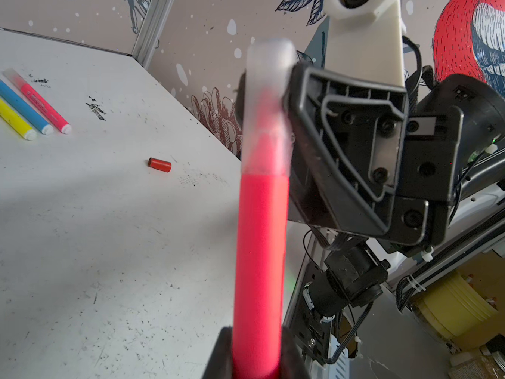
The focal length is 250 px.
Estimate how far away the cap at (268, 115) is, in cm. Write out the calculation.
Actual span ≈ 3.6 cm
Edges: (266, 174), (272, 39)
Span in the image = √((272 − 266)² + (174 − 39)²) = 135 px
Depth = focal length × actual span / span in the image = 250 × 3.6 / 135 = 6.7 cm
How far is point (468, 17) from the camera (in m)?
0.50
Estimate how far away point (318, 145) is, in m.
0.08
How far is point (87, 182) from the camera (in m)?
0.36
